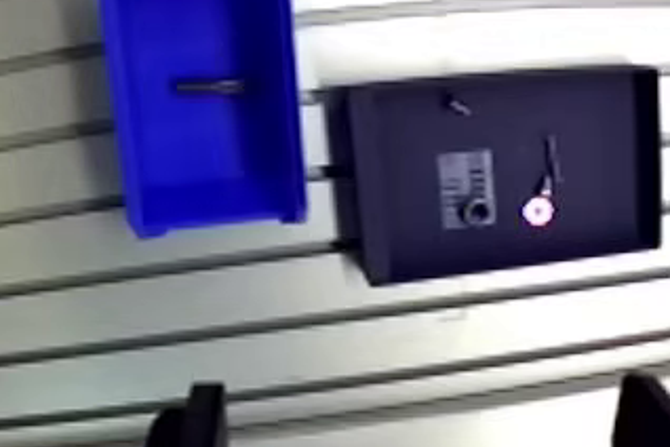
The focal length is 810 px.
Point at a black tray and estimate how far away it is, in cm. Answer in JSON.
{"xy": [603, 121], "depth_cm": 50.8}
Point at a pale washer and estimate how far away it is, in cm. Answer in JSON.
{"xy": [536, 211], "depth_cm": 52.3}
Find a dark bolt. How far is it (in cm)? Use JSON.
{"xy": [209, 87], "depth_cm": 48.4}
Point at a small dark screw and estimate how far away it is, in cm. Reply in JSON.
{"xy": [544, 163], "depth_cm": 51.5}
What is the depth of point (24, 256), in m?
0.53
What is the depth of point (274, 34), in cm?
44.3
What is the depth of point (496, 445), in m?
0.58
